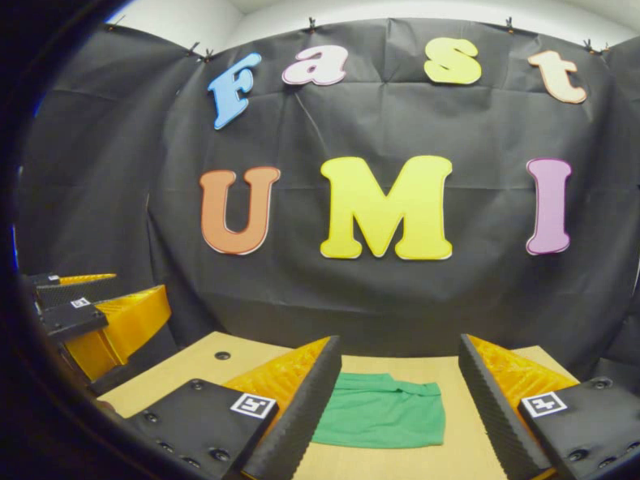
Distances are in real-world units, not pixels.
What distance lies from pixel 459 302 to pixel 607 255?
1.791 ft

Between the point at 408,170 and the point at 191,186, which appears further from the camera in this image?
the point at 191,186

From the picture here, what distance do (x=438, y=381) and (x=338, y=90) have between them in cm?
100.1

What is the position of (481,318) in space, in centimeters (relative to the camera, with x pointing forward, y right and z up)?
(59.7, 43.4, -26.1)

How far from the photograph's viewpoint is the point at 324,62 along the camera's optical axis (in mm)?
727

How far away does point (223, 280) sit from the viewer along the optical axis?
2.649 ft

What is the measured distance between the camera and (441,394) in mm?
473

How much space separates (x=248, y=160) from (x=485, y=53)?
952 millimetres

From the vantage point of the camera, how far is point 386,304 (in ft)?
2.179

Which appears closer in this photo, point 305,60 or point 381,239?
point 381,239

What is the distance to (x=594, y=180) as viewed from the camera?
0.436 metres

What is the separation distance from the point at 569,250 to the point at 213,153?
1205mm

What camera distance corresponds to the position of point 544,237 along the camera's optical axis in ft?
1.674

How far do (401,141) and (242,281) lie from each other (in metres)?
0.667

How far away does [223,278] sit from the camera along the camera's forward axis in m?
0.807

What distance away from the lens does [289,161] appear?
2.430 ft

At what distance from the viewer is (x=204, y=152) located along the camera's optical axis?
843 millimetres

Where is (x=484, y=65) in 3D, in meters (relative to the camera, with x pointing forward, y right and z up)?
(0.573, 0.512, 0.706)

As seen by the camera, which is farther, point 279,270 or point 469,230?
point 279,270

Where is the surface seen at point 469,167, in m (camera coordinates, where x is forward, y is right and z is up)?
(0.595, 0.394, 0.227)

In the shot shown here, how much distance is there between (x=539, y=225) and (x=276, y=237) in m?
0.745
